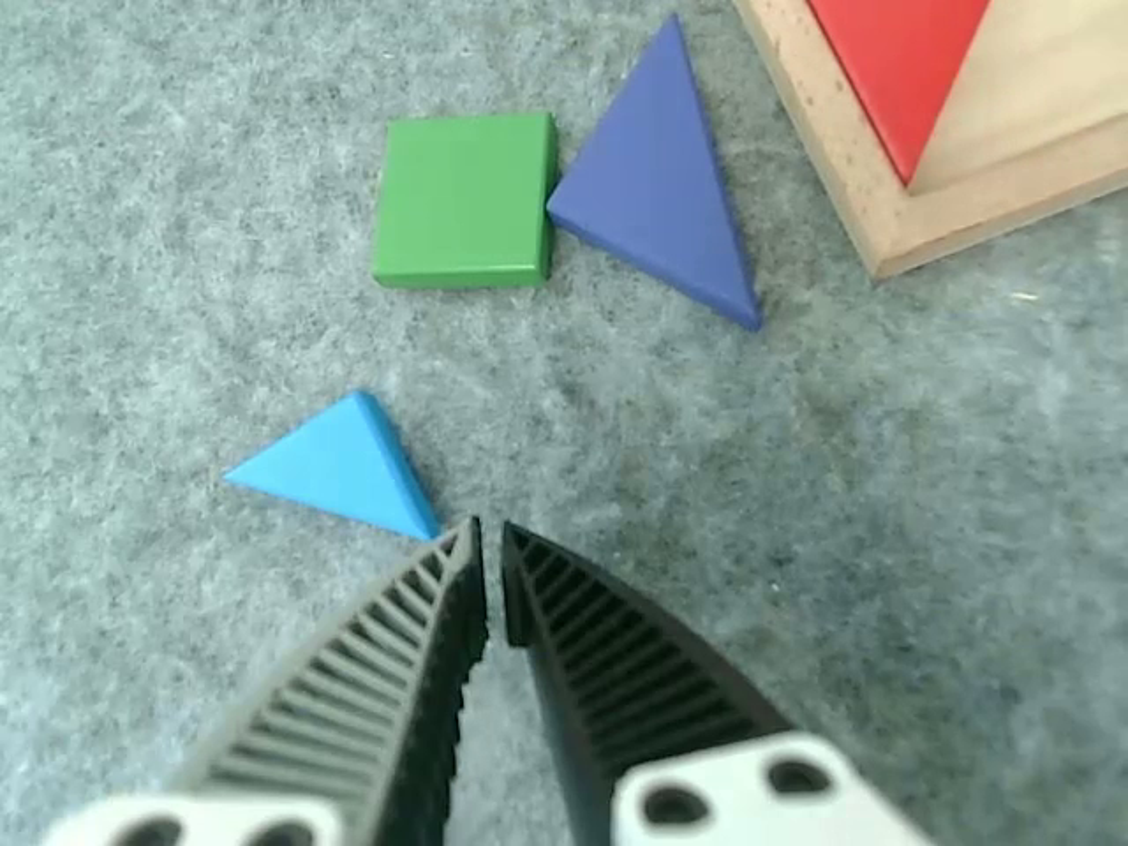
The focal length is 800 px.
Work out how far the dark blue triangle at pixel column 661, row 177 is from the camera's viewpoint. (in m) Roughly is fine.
0.15 meters or so.
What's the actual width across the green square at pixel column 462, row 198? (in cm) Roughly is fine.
I'd put it at 3 centimeters.
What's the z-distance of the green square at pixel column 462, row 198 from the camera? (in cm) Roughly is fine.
16 centimeters, roughly.
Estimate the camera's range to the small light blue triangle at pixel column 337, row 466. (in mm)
About 150 millimeters.
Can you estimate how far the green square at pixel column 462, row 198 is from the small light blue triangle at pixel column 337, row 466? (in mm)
Looks like 59 millimeters.
